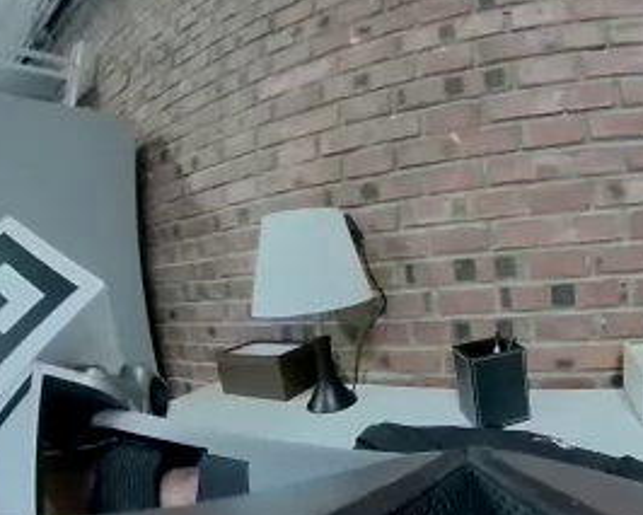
Kindly provide the distance between pixel [392, 139] and pixel [165, 228].
Options: 1.362 m | 0.799 m
0.799 m
Identify the one closer to the camera: pixel [315, 274] or pixel [153, 168].
Options: pixel [153, 168] | pixel [315, 274]
pixel [315, 274]
Give the 3D distance separating pixel [617, 226] and pixel [571, 68].
Options: 0.302 m | 1.297 m | 0.626 m | 0.146 m
0.302 m
Estimate how far from the lens pixel [392, 139] is.
Options: 0.720 m | 0.294 m | 0.460 m
0.720 m
